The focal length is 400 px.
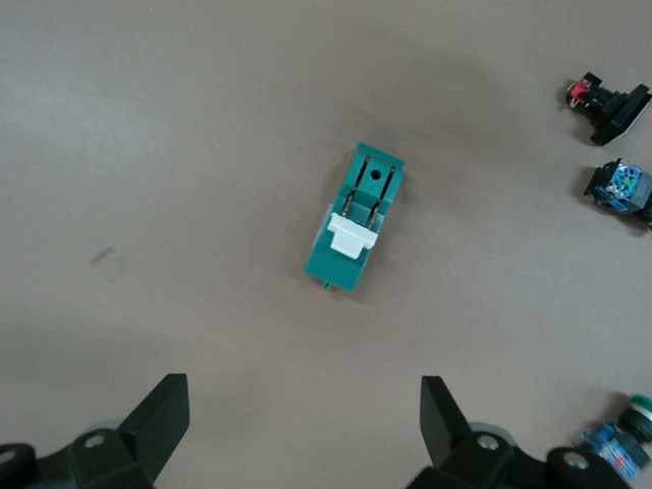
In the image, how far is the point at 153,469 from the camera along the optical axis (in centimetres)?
12.2

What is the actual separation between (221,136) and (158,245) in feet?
0.355

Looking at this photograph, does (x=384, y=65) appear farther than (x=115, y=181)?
Yes

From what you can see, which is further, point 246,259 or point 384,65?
point 384,65

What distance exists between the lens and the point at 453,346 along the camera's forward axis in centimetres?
35.2

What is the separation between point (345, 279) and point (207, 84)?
210mm

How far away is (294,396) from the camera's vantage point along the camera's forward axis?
0.333 metres

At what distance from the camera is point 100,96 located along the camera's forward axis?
0.335 meters

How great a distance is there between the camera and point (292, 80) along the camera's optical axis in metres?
0.355

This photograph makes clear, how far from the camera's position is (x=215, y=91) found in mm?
346

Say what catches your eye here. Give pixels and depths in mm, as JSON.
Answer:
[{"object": "cream toggle", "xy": [351, 233], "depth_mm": 301}]

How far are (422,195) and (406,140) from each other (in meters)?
0.053

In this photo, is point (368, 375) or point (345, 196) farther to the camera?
point (368, 375)

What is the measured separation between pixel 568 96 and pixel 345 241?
0.275m

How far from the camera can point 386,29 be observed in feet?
1.210

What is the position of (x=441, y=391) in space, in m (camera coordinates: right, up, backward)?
(0.039, -0.049, -0.135)

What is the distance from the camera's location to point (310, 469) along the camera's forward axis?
0.330 m

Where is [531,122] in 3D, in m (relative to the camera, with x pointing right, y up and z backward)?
(0.195, 0.122, -0.378)
